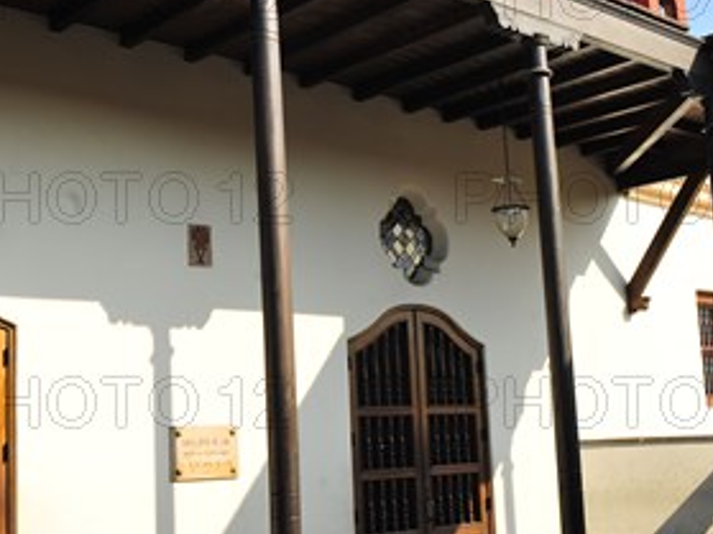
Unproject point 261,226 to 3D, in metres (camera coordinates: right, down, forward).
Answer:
(-0.50, -0.21, 5.47)

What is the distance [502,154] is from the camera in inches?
422

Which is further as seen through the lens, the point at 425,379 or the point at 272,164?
the point at 425,379

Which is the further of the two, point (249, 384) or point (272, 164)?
point (249, 384)

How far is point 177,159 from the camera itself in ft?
25.6

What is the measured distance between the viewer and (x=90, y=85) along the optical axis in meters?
7.38

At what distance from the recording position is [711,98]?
887cm

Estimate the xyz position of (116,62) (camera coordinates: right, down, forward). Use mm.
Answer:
(-1781, -1525, 7603)

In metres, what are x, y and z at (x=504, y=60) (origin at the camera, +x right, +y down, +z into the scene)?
(1.20, -1.71, 8.91)

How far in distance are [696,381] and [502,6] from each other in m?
6.60

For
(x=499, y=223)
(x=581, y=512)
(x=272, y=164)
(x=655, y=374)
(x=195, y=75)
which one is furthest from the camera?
(x=655, y=374)

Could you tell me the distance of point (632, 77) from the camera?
948cm

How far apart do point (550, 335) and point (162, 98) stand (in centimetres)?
331

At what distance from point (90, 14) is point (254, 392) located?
10.1 feet

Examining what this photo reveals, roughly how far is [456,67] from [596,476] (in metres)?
4.22

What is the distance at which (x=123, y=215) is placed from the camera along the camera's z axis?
7385mm

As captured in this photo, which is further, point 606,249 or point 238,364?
point 606,249

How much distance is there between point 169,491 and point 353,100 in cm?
390

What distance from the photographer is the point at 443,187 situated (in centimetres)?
999

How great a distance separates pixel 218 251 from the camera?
7.94 m

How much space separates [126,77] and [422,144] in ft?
10.7

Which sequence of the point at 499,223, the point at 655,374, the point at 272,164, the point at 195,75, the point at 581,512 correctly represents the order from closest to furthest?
the point at 272,164
the point at 581,512
the point at 195,75
the point at 499,223
the point at 655,374

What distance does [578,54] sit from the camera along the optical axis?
344 inches
